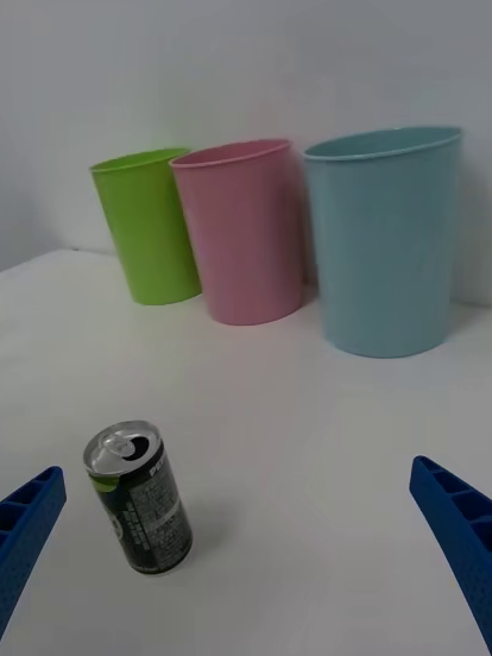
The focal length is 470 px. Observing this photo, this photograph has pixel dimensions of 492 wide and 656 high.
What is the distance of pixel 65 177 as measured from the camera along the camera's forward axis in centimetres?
102.5

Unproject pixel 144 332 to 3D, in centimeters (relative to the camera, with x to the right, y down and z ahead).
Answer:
(-15.1, 0.7, 69.4)

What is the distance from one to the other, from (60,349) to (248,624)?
0.51 meters

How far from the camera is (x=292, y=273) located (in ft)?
2.16

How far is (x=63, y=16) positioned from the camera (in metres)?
0.80

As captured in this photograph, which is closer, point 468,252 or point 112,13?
point 468,252

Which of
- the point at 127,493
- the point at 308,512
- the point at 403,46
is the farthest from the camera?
the point at 403,46

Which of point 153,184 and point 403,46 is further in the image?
point 153,184

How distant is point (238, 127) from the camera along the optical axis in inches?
27.44

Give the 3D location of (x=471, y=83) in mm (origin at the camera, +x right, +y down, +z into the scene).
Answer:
(236, -256, 499)

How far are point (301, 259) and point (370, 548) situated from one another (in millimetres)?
437

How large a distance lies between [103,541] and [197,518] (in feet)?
0.25

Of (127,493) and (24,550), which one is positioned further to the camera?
(127,493)

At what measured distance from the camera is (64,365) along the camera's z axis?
0.64m

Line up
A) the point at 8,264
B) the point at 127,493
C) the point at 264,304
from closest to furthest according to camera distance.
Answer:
the point at 127,493, the point at 264,304, the point at 8,264

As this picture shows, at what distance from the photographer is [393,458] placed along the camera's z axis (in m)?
0.40

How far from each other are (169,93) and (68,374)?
46.6cm

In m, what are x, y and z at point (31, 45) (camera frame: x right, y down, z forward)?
(-0.406, -0.535, 0.883)

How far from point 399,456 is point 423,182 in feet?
0.83

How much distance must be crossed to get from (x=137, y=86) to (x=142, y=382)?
1.680ft

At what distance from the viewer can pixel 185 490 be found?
1.310 feet

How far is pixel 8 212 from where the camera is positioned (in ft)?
4.15

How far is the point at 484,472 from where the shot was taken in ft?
1.21
